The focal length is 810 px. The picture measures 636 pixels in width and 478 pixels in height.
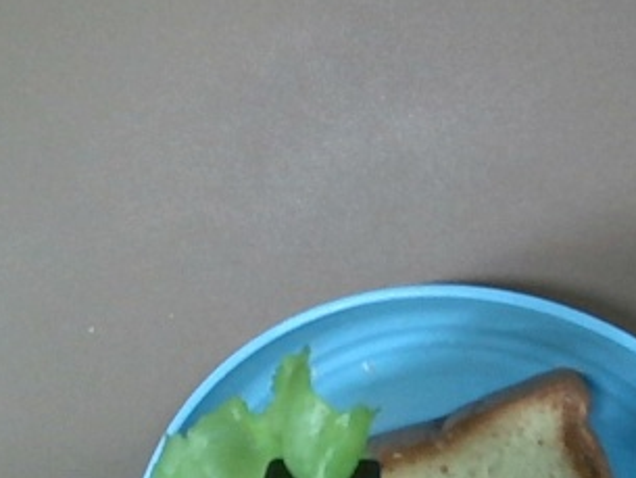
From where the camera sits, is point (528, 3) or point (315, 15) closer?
point (528, 3)

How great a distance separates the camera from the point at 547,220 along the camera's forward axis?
0.230 meters

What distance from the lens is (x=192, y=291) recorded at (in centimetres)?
26.8

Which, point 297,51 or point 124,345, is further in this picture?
point 124,345

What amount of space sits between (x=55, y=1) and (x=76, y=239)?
81mm

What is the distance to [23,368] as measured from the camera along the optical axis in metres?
0.291

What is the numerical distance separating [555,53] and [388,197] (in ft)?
0.212

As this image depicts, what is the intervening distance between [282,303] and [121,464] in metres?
0.082

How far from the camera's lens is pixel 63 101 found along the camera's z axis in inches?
10.97

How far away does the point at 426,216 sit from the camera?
0.792 ft

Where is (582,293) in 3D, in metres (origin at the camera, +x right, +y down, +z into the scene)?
(0.077, 0.016, 0.228)

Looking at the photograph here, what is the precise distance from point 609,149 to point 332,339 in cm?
9.6

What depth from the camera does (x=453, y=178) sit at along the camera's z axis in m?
0.238

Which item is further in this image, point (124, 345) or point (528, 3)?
point (124, 345)

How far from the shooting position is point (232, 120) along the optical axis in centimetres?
26.0

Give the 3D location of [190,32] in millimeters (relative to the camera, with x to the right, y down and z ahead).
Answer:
(-41, -67, 262)

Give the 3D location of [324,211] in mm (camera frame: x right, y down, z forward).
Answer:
(2, -9, 252)

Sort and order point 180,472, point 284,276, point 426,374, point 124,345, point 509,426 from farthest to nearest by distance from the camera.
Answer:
point 124,345
point 284,276
point 426,374
point 509,426
point 180,472

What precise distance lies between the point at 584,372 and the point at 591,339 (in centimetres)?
1.7

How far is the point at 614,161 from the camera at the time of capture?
22.3cm

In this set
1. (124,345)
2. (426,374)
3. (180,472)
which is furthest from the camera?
(124,345)

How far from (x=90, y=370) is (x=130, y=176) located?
0.068m

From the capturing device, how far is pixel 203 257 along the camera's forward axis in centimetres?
26.6
